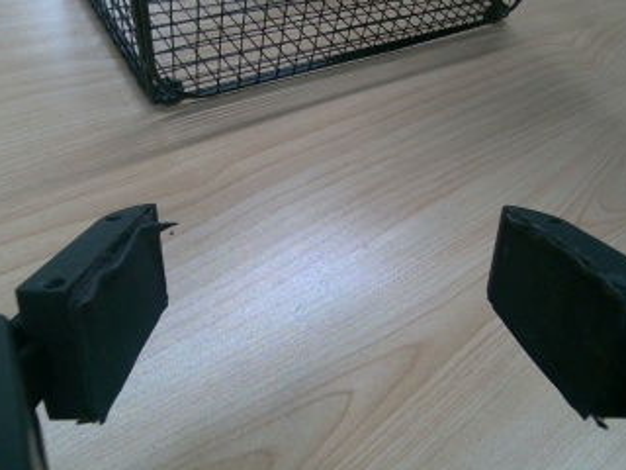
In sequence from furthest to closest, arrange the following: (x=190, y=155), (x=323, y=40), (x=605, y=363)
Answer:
(x=323, y=40), (x=190, y=155), (x=605, y=363)

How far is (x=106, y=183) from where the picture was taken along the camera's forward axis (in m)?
0.20

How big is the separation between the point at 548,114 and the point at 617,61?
13.3 cm

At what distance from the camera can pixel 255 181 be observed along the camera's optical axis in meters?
0.22

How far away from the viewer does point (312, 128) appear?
251mm

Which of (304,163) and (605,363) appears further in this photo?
(304,163)

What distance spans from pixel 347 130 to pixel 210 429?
17.9 centimetres

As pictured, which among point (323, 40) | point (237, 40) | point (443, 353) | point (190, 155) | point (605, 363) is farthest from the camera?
point (323, 40)

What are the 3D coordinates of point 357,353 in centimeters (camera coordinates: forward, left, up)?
(18.3, -1.9, -5.1)

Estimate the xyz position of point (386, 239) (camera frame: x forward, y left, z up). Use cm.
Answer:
(21.9, -3.7, -0.3)

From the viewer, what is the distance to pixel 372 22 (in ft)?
1.01

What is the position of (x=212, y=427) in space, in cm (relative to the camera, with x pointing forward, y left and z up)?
(15.5, 3.7, -7.1)

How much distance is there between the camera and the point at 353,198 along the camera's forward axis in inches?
9.00

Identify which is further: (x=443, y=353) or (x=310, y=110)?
(x=310, y=110)

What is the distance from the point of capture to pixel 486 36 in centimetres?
35.3

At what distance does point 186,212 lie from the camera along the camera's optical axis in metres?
0.20

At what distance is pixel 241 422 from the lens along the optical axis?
0.520 feet

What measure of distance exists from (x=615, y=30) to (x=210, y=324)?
0.47 metres

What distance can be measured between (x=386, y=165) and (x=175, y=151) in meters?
0.12

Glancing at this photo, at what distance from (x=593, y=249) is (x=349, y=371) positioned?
118mm

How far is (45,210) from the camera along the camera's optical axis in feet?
0.61

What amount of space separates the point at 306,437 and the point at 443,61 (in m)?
0.28

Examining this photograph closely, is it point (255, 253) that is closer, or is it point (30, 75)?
point (255, 253)
